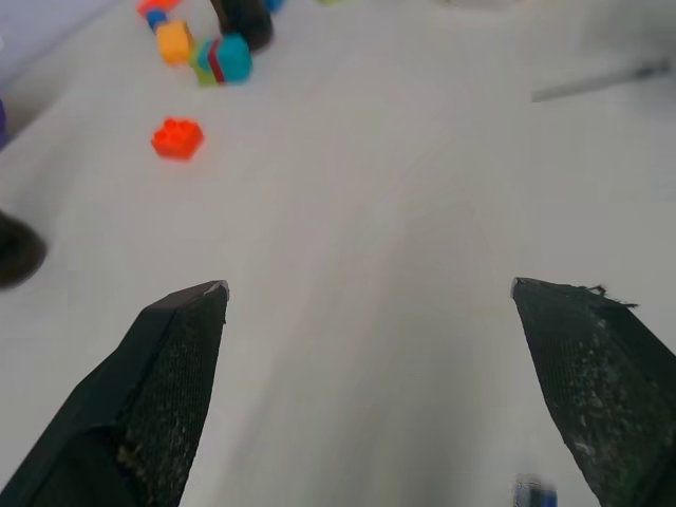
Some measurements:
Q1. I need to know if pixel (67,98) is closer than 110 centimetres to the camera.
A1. yes

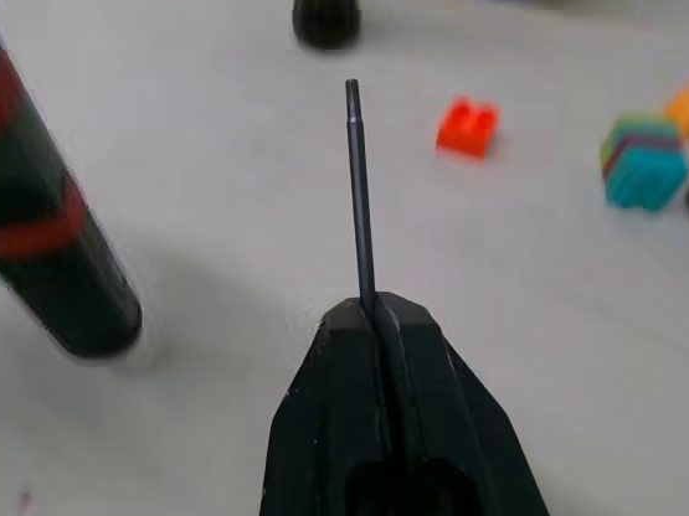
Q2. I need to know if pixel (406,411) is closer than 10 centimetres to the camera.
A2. yes

